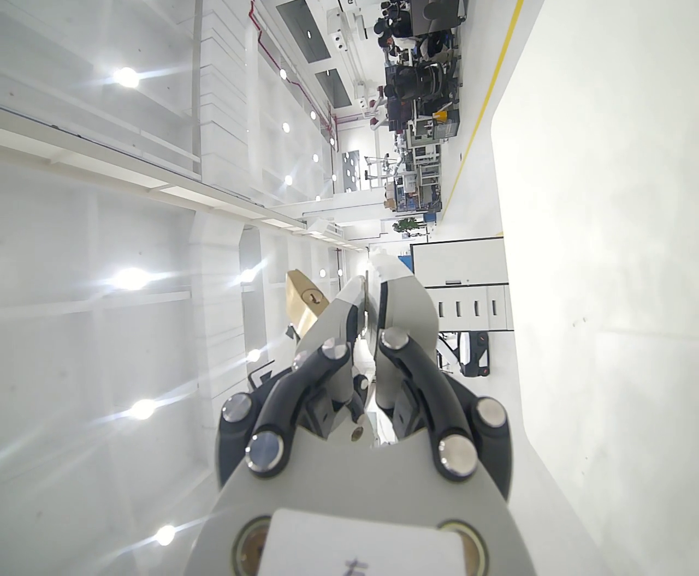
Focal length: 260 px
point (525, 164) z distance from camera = 372 millimetres
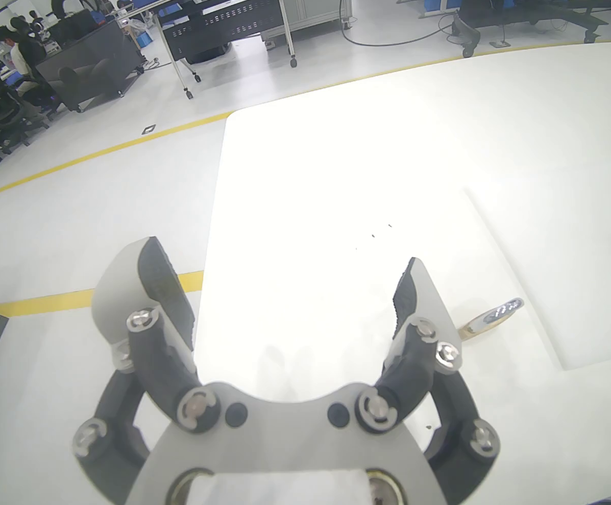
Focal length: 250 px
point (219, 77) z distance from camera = 2355 millimetres
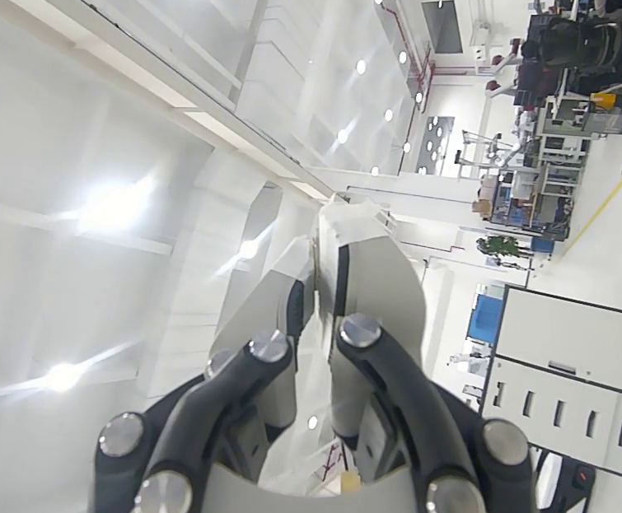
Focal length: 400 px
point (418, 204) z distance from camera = 6197 millimetres
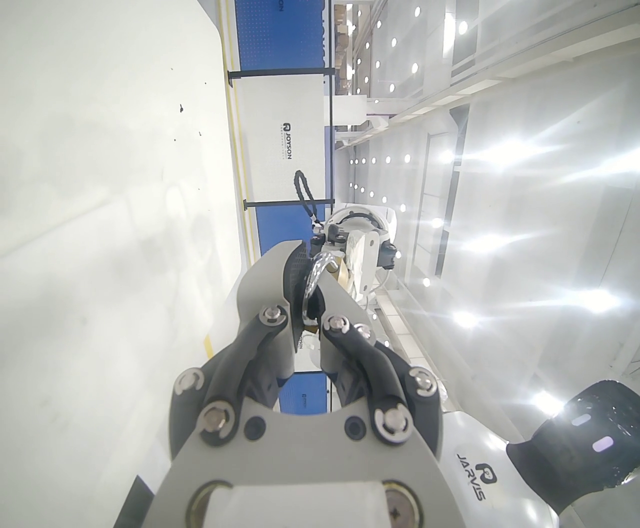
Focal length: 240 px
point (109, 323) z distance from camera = 221 millimetres
